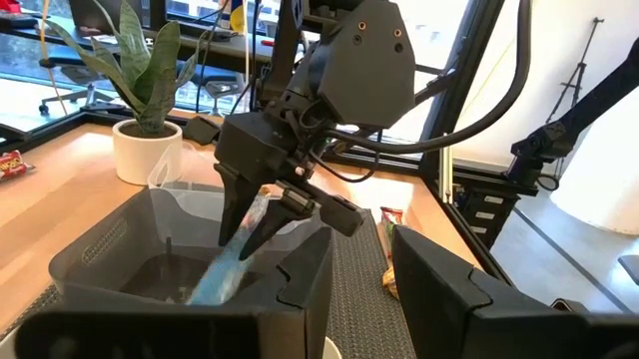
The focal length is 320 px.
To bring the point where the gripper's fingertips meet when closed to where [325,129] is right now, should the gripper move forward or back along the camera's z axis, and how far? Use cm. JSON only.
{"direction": "forward", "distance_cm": 15.0}

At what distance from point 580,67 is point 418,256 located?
160.06 inches

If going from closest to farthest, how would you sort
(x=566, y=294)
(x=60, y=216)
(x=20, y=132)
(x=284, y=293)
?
1. (x=284, y=293)
2. (x=60, y=216)
3. (x=20, y=132)
4. (x=566, y=294)

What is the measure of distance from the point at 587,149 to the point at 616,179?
324 millimetres

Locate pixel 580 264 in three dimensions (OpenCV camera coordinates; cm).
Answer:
(174.7, 55.6, 216.4)

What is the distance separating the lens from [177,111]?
775 millimetres

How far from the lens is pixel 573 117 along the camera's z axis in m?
0.713

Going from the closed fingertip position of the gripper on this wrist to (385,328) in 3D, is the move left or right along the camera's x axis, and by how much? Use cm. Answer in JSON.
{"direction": "right", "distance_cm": 5.7}

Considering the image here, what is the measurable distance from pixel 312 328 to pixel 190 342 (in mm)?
38

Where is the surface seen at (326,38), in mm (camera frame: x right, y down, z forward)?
(3, -109, 243)

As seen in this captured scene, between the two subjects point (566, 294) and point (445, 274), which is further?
point (566, 294)

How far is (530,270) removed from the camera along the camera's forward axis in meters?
1.991

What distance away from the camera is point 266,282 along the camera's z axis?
0.067m

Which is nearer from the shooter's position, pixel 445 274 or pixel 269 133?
pixel 445 274

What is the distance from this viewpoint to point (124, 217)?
0.998 feet

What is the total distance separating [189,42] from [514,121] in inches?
134.45

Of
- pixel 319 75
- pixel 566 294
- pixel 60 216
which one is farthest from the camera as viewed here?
pixel 566 294

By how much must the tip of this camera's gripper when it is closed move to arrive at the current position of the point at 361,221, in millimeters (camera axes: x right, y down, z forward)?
(22, 13, 155)

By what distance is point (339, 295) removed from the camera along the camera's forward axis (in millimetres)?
369

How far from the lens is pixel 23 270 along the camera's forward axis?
1.032 feet

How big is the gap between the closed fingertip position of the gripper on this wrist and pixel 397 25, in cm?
16.5

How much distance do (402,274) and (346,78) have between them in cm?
15.6

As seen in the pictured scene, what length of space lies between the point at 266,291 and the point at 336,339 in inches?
11.32

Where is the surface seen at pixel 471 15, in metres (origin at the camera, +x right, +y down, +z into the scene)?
(0.290, -0.325, 0.622)

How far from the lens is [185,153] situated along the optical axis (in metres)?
0.610

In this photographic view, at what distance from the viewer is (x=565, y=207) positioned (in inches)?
116.16

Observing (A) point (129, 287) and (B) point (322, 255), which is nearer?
(B) point (322, 255)
